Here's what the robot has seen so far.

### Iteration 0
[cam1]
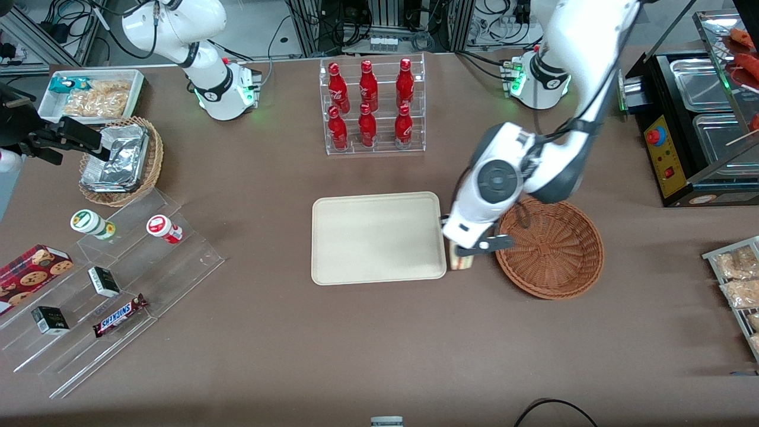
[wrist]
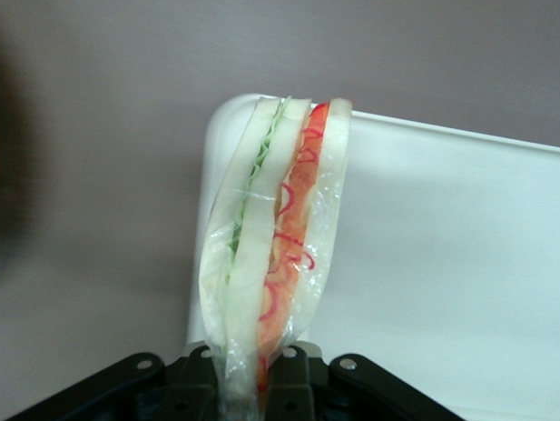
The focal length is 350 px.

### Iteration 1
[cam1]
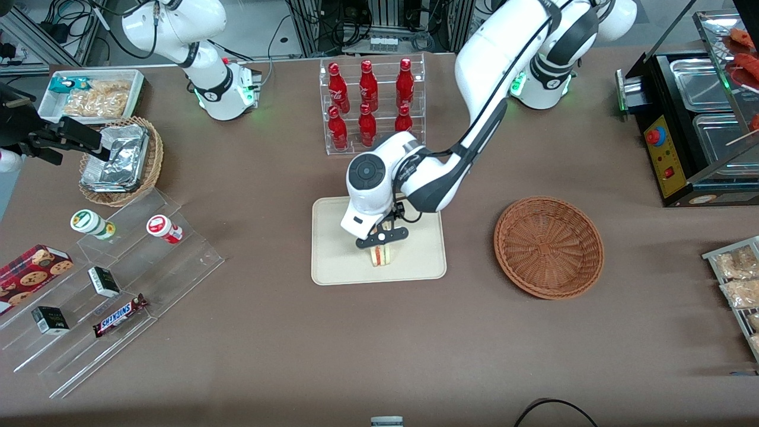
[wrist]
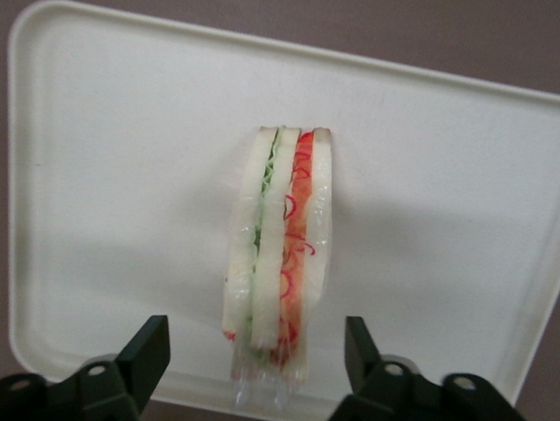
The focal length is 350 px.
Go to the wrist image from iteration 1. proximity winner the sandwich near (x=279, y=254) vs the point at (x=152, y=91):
the sandwich near (x=279, y=254)
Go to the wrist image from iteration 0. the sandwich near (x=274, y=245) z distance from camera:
12.6 centimeters
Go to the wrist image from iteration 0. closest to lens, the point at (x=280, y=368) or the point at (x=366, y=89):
the point at (x=280, y=368)
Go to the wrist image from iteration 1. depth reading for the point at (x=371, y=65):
21.6 centimeters
